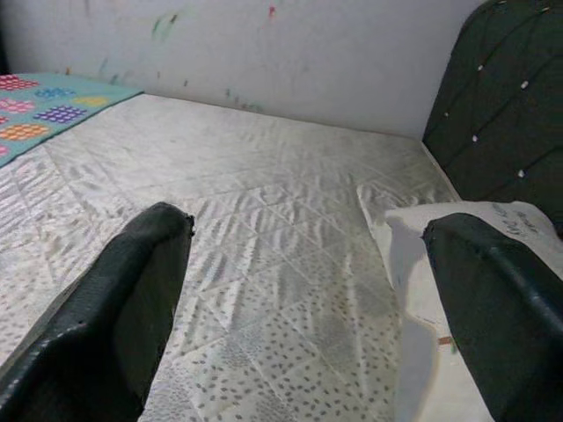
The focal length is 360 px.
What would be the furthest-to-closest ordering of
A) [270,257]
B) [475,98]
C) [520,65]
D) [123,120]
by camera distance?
[123,120] > [475,98] > [520,65] > [270,257]

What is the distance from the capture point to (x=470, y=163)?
3.445 feet

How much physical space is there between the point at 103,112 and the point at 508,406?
1423mm

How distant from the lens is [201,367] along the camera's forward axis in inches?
19.78

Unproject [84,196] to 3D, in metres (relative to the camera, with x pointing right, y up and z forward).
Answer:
(-0.454, 0.024, 0.820)

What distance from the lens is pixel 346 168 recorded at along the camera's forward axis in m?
1.151

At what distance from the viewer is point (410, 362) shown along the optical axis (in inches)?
18.98

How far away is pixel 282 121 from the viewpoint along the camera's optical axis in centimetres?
145.0

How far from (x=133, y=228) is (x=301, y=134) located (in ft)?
4.282

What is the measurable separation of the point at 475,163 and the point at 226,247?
0.752 metres

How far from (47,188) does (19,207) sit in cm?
8.9

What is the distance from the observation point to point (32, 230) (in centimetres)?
69.9

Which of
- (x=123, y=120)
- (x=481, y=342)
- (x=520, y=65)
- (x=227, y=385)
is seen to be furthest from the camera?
(x=123, y=120)

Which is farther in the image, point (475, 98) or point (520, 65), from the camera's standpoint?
point (475, 98)

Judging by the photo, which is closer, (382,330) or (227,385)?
(227,385)

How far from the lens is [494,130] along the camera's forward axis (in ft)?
3.128

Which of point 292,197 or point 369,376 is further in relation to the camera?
point 292,197

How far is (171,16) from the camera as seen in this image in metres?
1.390

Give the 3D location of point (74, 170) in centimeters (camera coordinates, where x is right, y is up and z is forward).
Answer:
(-53.1, 9.4, 91.5)

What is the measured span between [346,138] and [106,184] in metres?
0.871

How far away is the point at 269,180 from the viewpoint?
1007mm

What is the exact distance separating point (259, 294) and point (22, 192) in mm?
599

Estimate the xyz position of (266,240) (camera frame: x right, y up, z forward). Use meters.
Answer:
(-0.035, -0.072, 0.772)
